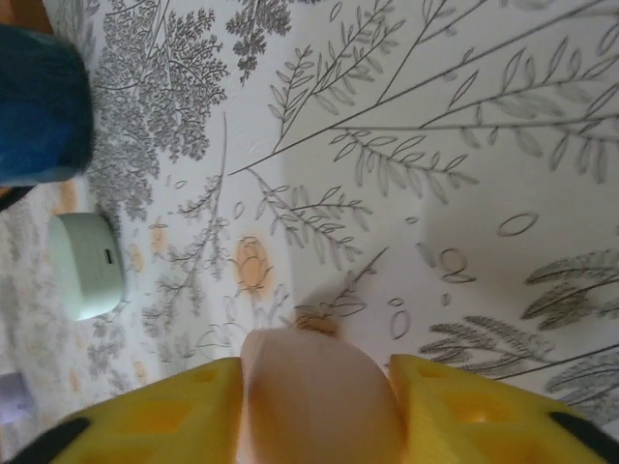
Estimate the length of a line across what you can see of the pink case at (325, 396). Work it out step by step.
True size ≈ 3.5 cm
Opposite edges: (244, 396), (394, 396)
Size in pixels = 394 - 244 = 150 px
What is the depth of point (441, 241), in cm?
9.1
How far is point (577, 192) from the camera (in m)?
0.072
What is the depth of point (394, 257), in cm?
9.9
